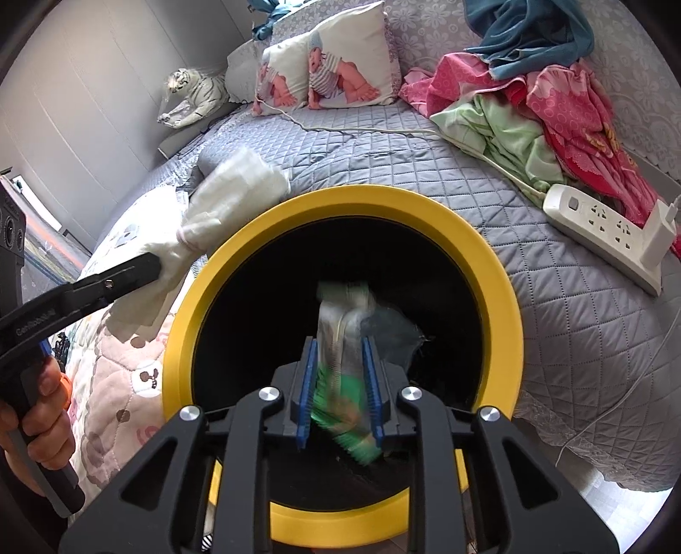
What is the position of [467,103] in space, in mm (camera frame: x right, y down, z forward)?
(219, -297, 336)

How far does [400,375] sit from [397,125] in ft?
1.876

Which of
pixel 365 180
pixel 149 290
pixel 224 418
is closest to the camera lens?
pixel 224 418

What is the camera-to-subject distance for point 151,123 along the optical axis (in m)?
1.452

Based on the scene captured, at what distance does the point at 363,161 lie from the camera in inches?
16.83

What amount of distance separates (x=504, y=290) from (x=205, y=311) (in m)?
0.243

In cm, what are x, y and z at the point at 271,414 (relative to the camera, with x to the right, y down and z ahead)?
(-2.2, 4.3, 7.3)

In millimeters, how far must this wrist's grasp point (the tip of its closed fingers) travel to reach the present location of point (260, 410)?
65

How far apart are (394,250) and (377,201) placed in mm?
43

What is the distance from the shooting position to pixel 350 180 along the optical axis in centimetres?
40.8

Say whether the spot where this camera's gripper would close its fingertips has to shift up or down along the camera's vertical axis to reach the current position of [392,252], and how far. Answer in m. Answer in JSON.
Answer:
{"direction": "up", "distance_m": 0.058}

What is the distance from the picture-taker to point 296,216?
0.235 m

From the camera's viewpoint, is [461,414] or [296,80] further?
[296,80]

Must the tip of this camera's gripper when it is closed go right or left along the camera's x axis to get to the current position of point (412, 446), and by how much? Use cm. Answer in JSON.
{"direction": "right", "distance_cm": 2.1}

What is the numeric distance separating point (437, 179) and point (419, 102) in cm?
34.7

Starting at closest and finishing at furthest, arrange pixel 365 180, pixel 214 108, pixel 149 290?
pixel 149 290 < pixel 365 180 < pixel 214 108

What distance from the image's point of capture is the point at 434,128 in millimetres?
451

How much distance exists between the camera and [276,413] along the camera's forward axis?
2.91 inches

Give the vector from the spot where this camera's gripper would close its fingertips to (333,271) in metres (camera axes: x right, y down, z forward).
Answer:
(-0.008, -0.042, 0.128)

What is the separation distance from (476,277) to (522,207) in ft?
0.709

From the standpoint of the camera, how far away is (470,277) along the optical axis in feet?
0.492

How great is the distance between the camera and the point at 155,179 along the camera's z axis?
1268 mm

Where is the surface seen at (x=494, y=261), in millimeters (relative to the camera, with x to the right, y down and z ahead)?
(91, -9, 134)

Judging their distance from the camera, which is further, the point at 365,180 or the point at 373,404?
the point at 365,180

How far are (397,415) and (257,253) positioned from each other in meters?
0.210

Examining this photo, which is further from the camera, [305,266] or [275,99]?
[275,99]

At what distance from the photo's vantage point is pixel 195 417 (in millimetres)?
63
